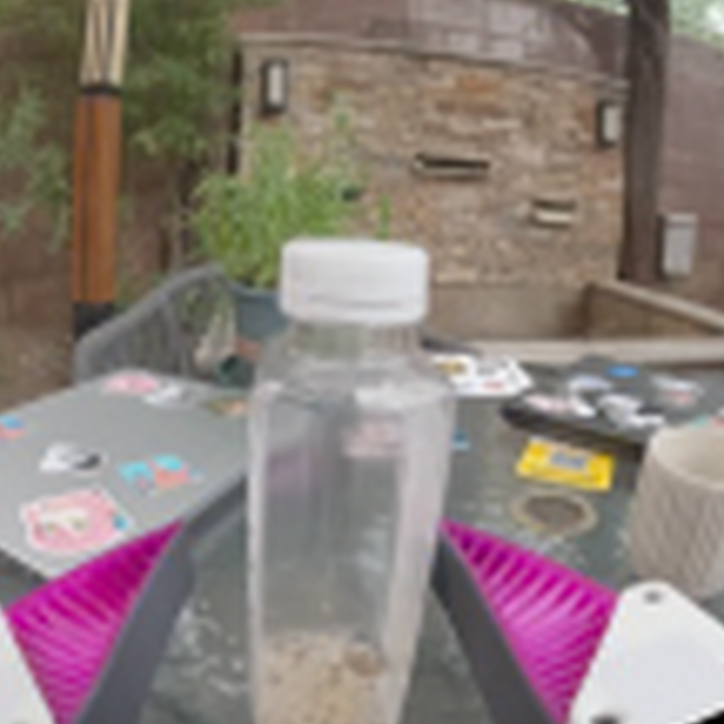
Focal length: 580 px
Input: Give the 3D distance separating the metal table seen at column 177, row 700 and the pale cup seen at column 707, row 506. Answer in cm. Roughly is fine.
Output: 28
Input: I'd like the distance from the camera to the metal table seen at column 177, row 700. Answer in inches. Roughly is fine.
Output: 9
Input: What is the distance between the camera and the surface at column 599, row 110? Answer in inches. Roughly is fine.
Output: 131
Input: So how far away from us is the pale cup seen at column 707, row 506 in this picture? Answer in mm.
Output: 264
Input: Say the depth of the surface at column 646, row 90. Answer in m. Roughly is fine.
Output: 3.22
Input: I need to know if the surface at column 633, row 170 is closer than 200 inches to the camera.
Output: Yes
